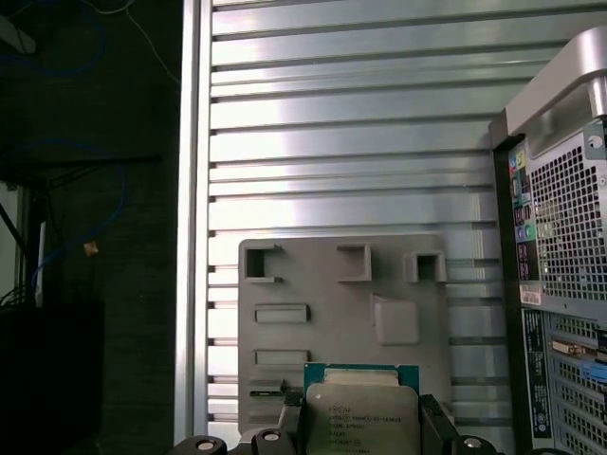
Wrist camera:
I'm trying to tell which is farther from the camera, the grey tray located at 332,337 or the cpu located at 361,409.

the grey tray

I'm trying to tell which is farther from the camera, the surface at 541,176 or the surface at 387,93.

the surface at 387,93

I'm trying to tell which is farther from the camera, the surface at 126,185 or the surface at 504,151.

the surface at 126,185

